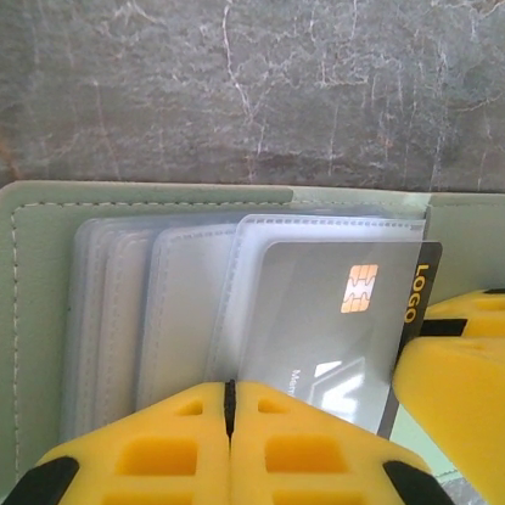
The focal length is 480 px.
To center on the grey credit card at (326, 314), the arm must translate right.
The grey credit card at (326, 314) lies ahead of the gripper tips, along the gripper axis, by 1.6 centimetres.
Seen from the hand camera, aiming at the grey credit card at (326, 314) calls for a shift up.
